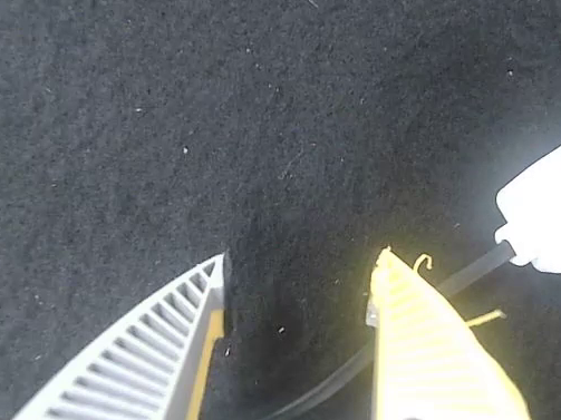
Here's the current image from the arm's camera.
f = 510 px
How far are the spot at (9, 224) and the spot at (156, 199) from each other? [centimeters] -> About 4.0 cm.
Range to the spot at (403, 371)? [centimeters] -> 9.0 cm.
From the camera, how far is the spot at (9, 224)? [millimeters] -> Looks like 141 mm.
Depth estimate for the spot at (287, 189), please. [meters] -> 0.150 m from the camera.
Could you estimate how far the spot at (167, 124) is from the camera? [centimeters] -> Around 14.9 cm.
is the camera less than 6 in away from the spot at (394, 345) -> Yes
